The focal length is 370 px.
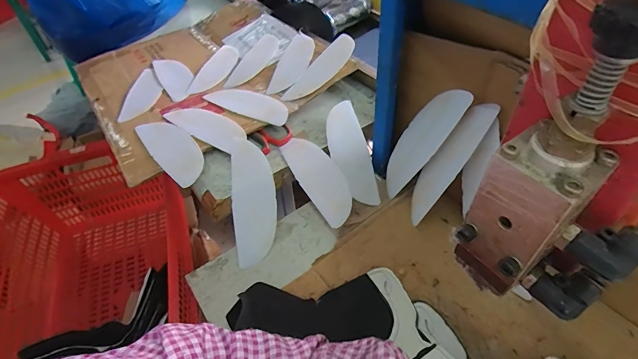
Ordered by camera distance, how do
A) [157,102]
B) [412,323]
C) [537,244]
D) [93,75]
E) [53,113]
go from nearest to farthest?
[537,244], [412,323], [157,102], [93,75], [53,113]

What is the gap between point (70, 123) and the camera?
1.320 meters

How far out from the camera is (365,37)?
90.2 centimetres

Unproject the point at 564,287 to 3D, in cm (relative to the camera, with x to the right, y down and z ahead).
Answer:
(11.6, 5.1, 17.6)

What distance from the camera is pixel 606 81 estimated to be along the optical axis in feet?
0.401

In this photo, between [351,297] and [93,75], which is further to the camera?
[93,75]

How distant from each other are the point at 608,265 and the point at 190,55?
103.6cm

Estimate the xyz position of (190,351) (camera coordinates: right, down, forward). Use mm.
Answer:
(-93, 125, 269)

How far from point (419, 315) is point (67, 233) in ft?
3.145

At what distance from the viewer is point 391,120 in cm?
60.4

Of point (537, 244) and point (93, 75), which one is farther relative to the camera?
point (93, 75)

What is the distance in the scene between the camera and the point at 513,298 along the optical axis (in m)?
0.506

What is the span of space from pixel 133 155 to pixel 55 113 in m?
0.913

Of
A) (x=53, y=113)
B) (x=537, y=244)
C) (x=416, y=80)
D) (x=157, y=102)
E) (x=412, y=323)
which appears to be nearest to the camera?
(x=537, y=244)

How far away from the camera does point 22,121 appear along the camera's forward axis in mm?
1331

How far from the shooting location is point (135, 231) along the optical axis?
0.985m

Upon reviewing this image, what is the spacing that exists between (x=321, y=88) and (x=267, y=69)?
15.8 cm

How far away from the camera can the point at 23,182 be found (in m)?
0.860

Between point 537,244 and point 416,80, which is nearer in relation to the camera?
point 537,244

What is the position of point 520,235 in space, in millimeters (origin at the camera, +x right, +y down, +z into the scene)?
(87, 24, 160)

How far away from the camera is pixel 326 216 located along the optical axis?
557mm

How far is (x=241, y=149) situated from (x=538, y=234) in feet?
1.694

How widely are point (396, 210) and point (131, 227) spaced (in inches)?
28.90
